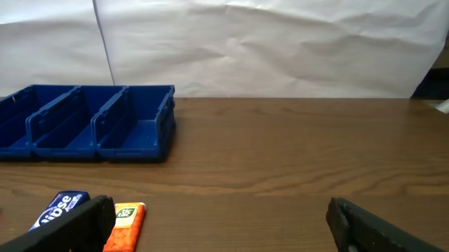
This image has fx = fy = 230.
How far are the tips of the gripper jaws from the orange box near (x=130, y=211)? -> Something like 8.6 inches.
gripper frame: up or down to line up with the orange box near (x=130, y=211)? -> Go down.
